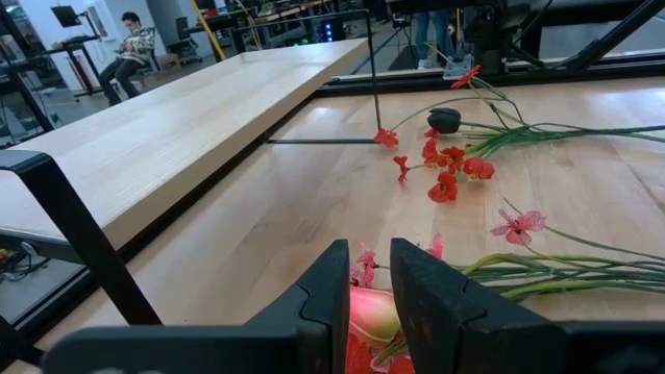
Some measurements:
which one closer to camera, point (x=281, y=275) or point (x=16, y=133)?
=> point (x=281, y=275)
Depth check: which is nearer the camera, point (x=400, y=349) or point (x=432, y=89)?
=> point (x=400, y=349)
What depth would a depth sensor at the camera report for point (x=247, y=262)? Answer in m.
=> 0.331 metres
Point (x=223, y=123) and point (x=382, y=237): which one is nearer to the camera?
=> point (x=223, y=123)
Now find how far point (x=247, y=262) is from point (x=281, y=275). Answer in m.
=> 0.045 metres
